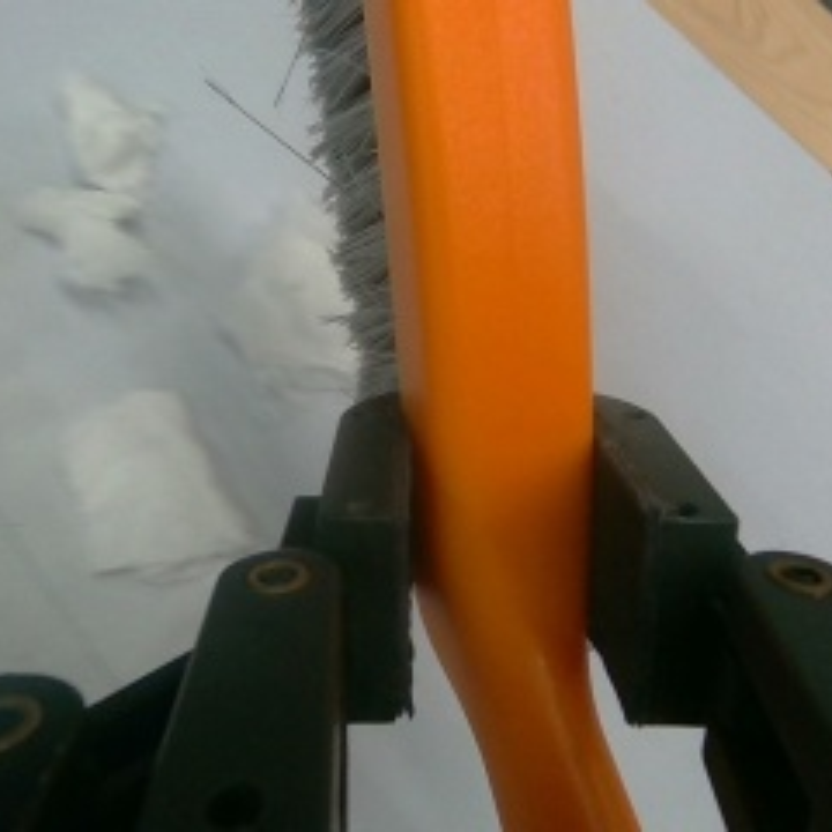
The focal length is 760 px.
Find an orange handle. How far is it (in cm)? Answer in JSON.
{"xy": [469, 57], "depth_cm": 8.1}
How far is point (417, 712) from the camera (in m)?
0.199
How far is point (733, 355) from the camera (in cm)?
25.1
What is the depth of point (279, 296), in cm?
22.6
